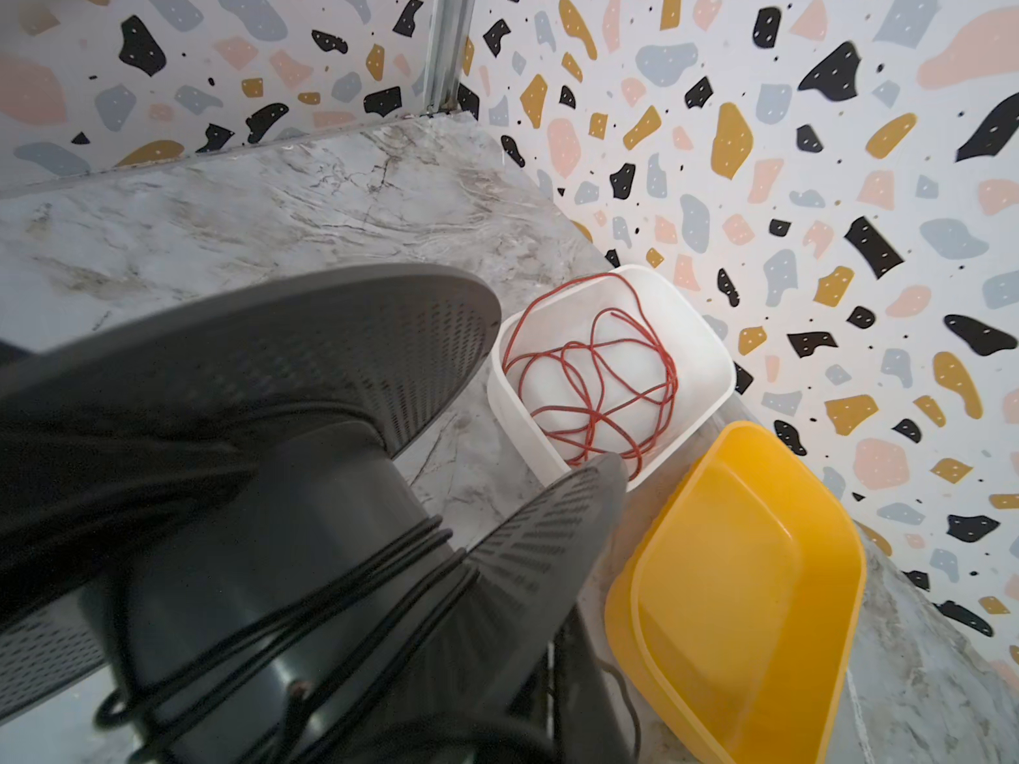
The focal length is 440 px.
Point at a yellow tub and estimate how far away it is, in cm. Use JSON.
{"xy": [733, 605], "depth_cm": 38.4}
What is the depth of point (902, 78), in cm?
33.6
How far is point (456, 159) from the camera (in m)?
0.547
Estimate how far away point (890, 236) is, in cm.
38.4
